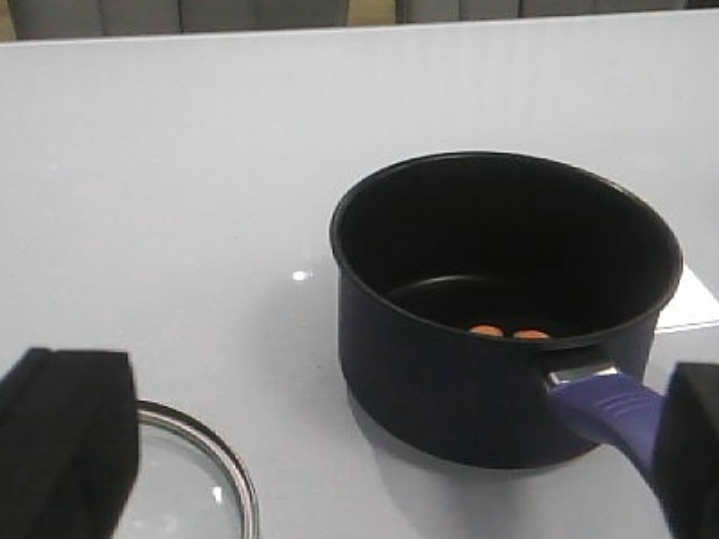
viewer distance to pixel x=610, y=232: 459 mm
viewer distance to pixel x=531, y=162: 475 mm
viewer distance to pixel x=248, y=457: 425 mm
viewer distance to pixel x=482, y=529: 393 mm
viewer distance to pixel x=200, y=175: 644 mm
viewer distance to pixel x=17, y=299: 522 mm
